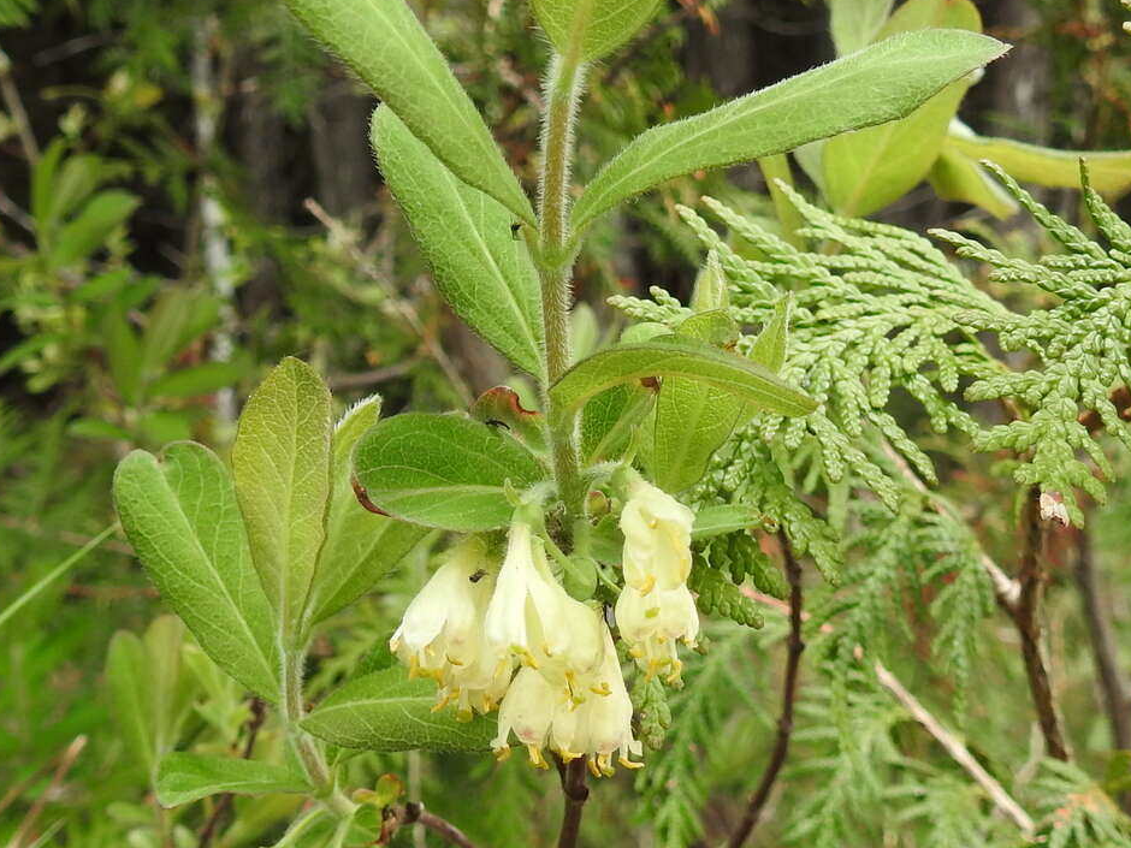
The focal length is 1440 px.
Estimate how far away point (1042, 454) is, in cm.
12.2
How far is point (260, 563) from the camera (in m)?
0.14
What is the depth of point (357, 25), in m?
0.11
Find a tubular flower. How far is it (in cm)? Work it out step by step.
Position in the image: (657, 581)
Endpoints: (652, 485), (667, 682)
Span in pixels = sqrt((667 - 652)^2 + (682 - 485)^2) = 198 px
Real span ≈ 1.6 cm
Depth = focal length * real span / span in pixels = 1440 * 1.6 / 198 = 11.6 cm
